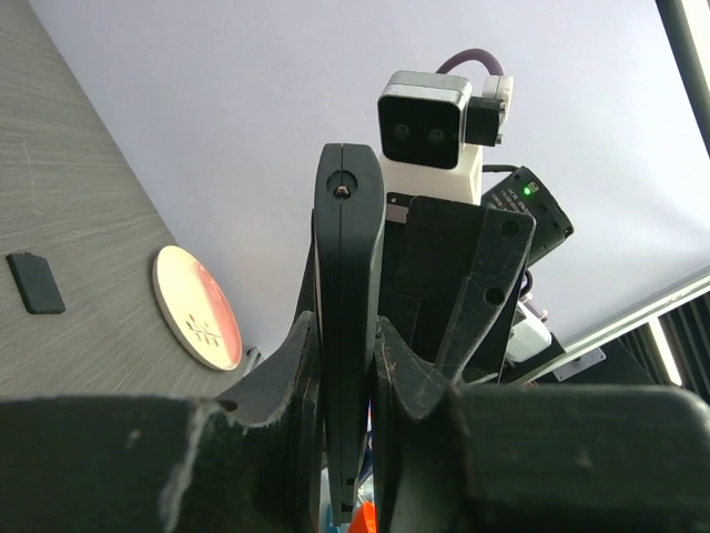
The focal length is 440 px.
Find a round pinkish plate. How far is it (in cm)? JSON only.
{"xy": [193, 304], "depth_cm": 65.3}
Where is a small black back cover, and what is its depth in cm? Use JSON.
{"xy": [33, 277], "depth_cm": 38.3}
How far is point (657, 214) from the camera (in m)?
0.820
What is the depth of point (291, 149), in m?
0.750
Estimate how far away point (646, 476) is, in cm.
3.0
